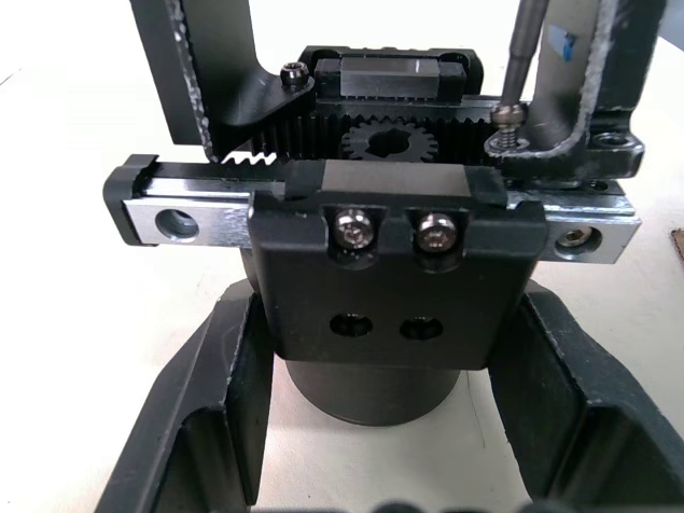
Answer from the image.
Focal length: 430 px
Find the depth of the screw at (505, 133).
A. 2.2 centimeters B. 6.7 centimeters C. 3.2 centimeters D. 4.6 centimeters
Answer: B. 6.7 centimeters
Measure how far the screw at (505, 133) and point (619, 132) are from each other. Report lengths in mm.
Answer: 16 millimeters
